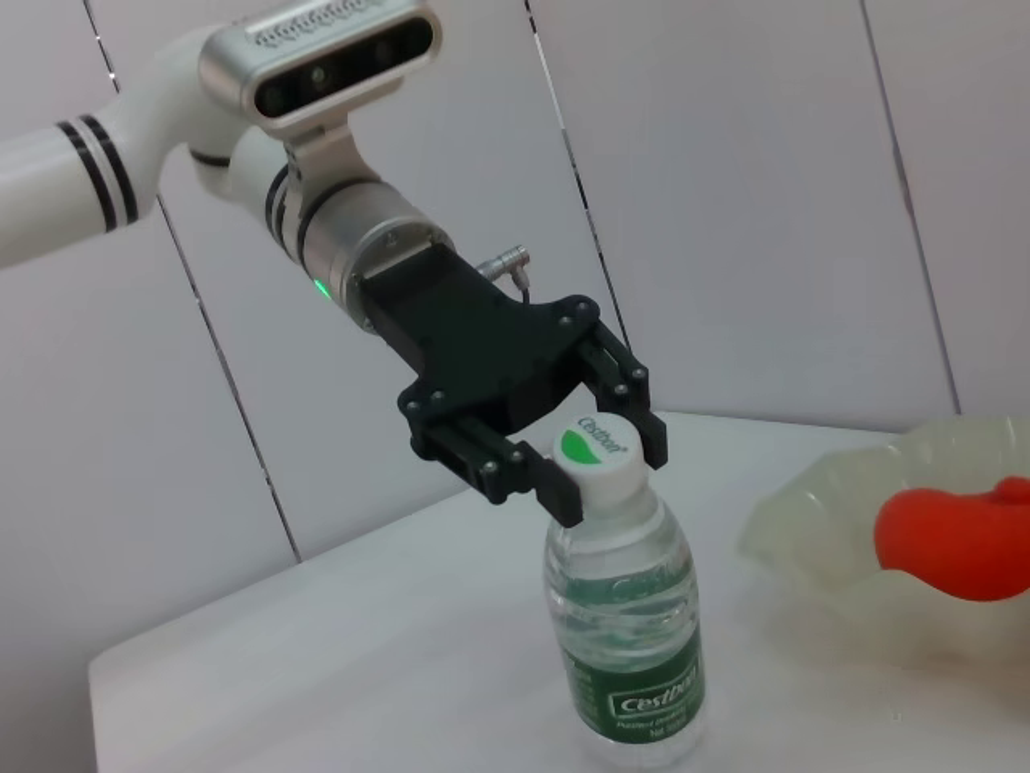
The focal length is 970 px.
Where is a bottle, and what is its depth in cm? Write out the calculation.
Position in the image: (620, 578)
Opposite edges: (550, 603), (694, 579)
Size in the image = √((694 - 550)² + (603 - 579)²) = 146 px
Physical size ≈ 5.9 cm
Distance = focal length · physical size / size in the image = 970 · 5.9 / 146 = 39.2 cm
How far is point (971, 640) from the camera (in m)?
0.413
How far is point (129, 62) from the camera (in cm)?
83.8
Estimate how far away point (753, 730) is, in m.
0.436
